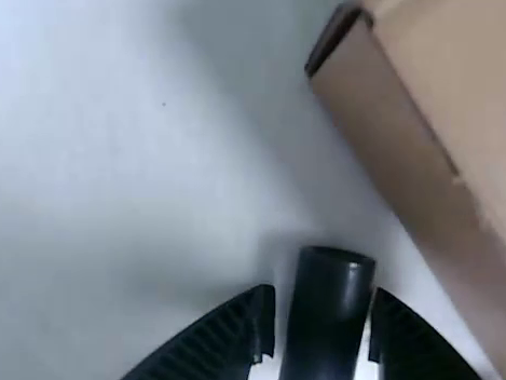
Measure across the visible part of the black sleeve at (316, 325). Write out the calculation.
Actual span ≈ 2.0 cm
Edge pixels: (287, 320), (361, 334)
Span in pixels = √((361 − 287)² + (334 − 320)²) = 75 px
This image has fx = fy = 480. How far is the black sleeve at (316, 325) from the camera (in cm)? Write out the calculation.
Depth = focal length × actual span / span in pixels = 480 × 2.0 / 75 = 12.8 cm
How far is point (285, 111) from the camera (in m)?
0.126
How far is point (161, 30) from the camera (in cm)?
11.8
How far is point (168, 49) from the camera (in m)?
0.119
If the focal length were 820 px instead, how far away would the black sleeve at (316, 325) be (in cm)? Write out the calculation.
Depth = focal length × actual span / span in pixels = 820 × 2.0 / 75 = 21.9 cm
